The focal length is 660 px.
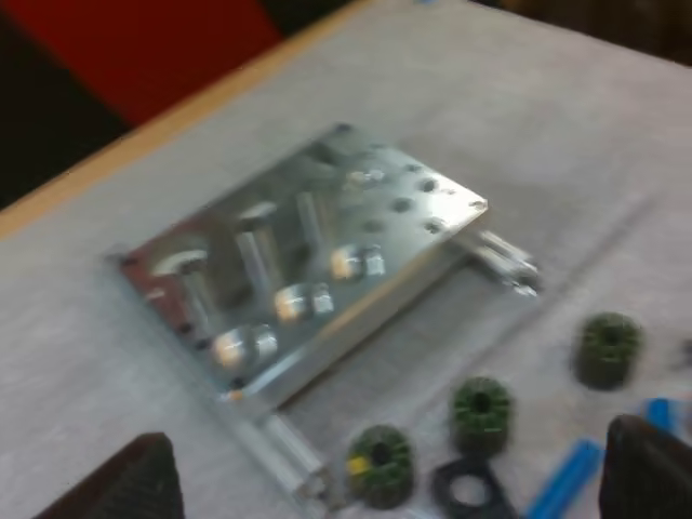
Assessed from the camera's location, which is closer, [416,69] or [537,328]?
[537,328]

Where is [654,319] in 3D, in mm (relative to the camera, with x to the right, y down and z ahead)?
(212, 35, 478)

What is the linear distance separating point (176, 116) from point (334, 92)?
0.182 meters

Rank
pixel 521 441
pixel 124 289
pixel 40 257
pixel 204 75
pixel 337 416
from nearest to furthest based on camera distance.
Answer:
pixel 521 441 < pixel 337 416 < pixel 124 289 < pixel 40 257 < pixel 204 75

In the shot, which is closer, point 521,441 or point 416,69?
point 521,441

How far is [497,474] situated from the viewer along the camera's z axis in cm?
41.9

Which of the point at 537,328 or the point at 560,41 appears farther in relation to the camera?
the point at 560,41

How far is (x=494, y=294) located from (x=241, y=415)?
21.3cm

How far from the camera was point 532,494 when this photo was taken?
1.335 feet

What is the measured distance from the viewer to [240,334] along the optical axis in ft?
1.487

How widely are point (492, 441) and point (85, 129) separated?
0.854 m

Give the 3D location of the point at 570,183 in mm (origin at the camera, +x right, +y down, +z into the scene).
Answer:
(186, -78, 585)

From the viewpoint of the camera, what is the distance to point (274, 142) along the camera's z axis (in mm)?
691

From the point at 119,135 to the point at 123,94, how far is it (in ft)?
0.220

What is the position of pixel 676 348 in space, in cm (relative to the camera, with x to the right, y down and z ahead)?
(21.9, 5.4, 46.0)

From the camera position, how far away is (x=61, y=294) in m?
0.582

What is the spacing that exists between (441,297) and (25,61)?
0.722m

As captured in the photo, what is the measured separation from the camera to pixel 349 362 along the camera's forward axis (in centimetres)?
49.0

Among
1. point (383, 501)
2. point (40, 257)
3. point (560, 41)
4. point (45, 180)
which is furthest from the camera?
point (45, 180)

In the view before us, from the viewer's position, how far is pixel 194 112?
74.9 cm

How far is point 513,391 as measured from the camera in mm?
455

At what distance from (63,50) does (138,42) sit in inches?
4.51

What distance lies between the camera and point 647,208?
552 mm
